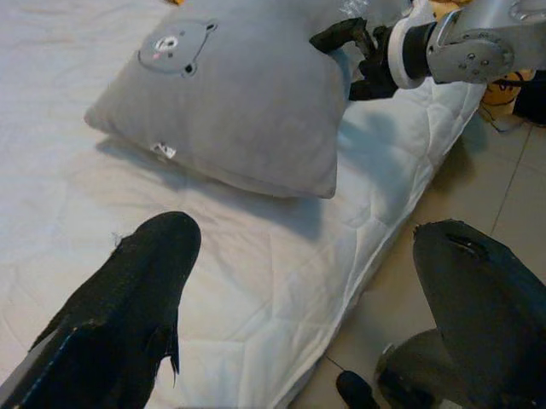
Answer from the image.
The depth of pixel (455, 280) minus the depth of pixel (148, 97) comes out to -10.1 inches.
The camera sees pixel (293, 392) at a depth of 13.6 inches.
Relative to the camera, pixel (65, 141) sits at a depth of 16.6 inches.
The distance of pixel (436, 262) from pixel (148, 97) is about 12.7 inches.
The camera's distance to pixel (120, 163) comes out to 15.9 inches.
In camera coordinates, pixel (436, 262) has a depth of 3.5 inches.
